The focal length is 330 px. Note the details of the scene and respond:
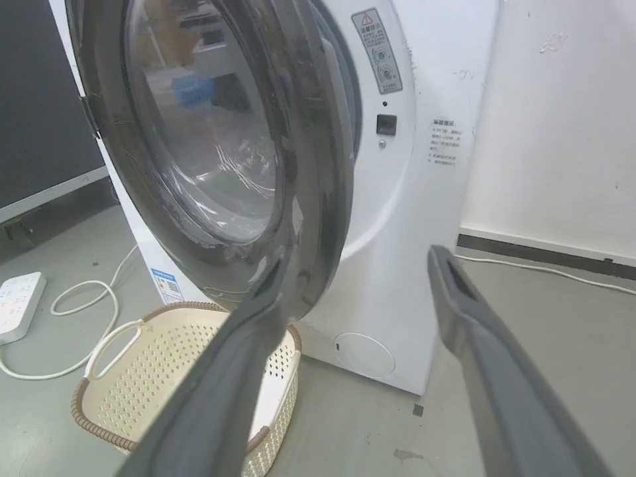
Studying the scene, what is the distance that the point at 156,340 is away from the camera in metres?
0.612

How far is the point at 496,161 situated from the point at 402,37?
0.612m

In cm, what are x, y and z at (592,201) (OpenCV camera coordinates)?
(67.6, -9.1, 71.9)

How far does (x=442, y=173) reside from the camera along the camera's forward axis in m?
0.334

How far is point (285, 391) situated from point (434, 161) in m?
0.357

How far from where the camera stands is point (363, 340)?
21.30 inches

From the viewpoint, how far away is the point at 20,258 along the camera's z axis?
1078 mm

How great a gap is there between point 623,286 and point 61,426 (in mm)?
1278

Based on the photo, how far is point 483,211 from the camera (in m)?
0.863

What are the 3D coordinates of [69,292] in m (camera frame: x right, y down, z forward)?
(-0.662, 0.144, 0.917)

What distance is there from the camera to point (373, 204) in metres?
0.412

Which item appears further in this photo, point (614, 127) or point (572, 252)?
point (572, 252)

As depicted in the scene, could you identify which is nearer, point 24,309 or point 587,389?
point 587,389

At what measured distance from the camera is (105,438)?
42.7 centimetres

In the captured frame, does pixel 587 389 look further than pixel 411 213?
Yes

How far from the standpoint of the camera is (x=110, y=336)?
53.7 cm

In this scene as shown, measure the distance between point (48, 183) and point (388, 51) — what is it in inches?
47.14

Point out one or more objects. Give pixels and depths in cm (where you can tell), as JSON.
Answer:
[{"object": "white power strip", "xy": [9, 310], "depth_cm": 83.1}, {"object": "machine", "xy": [408, 218], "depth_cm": 38.1}, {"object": "round cover", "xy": [365, 354], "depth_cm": 55.8}, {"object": "door", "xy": [209, 146]}, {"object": "blue sticker", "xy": [166, 285], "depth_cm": 74.2}]
